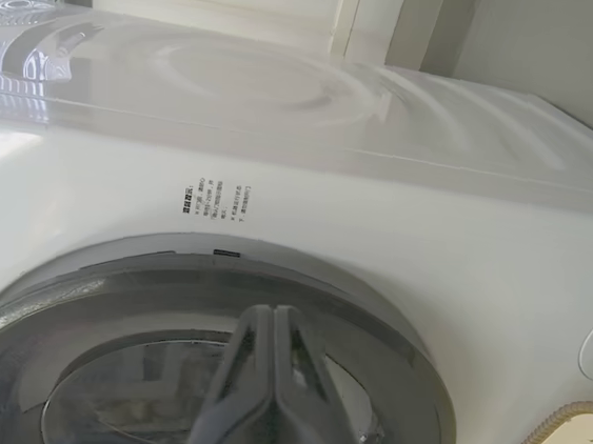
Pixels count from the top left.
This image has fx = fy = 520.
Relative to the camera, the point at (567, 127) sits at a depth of 0.61 m.
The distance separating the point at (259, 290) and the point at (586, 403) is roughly 0.30 m.
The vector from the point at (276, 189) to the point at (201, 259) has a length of 0.07 m.
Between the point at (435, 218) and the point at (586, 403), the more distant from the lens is the point at (586, 403).
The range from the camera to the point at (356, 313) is 0.36 m.
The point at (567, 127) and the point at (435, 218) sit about 0.33 m from each other.
